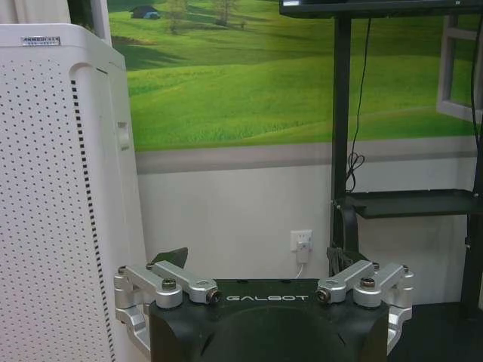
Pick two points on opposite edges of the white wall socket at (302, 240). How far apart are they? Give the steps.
Physical size ≈ 8.3 cm
Opposite edges: (290, 240), (312, 240)
Size in pixels = 312 − 290 = 22 px
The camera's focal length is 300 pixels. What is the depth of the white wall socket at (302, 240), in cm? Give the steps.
Distance = focal length × physical size / size in pixels = 300 × 8.3 / 22 = 113.2 cm
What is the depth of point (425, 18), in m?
1.02
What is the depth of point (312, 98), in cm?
107.0
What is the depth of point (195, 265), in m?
1.18
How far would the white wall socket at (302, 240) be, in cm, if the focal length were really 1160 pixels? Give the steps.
Distance = focal length × physical size / size in pixels = 1160 × 8.3 / 22 = 437.6 cm
